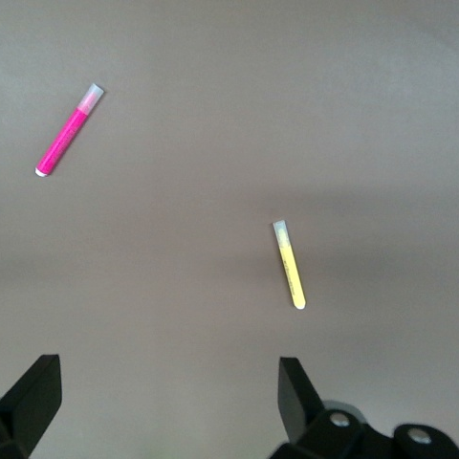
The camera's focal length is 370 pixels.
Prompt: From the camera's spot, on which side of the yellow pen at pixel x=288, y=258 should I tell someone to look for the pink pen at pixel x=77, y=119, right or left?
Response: Left.

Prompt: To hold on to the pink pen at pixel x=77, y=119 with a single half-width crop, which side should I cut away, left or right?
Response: Right.

